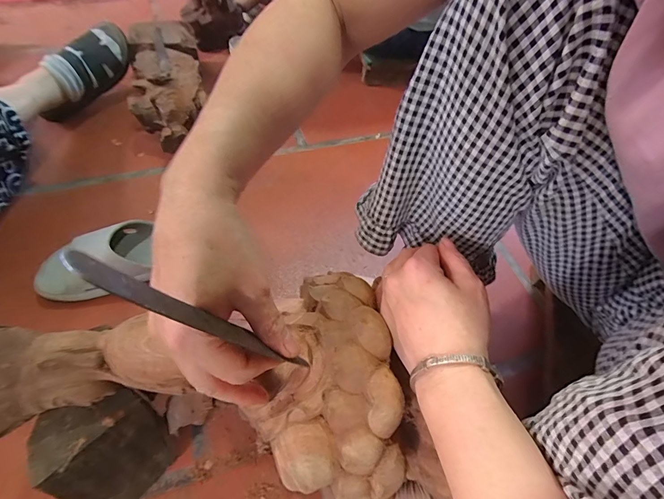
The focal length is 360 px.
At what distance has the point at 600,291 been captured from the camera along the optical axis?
0.352 metres

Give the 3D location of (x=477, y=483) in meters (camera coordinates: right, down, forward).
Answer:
(0.074, 0.118, 0.180)

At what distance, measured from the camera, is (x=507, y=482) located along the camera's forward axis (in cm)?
17.3

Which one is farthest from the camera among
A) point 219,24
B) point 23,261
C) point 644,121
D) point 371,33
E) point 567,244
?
point 219,24

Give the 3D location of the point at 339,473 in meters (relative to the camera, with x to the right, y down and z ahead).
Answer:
(0.005, 0.157, 0.251)

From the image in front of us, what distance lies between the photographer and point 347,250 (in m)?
0.584

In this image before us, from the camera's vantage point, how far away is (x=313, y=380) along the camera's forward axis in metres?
0.259

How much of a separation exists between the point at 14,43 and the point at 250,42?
0.951 m

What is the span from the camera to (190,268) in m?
0.191

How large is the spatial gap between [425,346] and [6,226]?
67.8 centimetres

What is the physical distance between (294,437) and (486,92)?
0.869 ft

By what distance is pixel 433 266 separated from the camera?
264 mm

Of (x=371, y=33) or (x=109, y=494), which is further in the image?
(x=109, y=494)

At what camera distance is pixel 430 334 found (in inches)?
9.49

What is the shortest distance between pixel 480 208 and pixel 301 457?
0.232 m

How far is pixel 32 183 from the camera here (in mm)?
606

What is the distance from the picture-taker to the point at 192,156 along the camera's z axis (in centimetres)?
20.3

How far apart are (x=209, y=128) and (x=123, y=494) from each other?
1.233 feet

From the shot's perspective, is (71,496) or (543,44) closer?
(543,44)

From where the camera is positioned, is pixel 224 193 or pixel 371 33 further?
pixel 371 33

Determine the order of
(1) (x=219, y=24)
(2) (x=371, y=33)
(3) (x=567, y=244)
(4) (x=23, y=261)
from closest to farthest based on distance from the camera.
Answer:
(2) (x=371, y=33), (3) (x=567, y=244), (4) (x=23, y=261), (1) (x=219, y=24)

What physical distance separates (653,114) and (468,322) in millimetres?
150

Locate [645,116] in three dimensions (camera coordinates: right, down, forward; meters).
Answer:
(0.164, -0.070, 0.187)
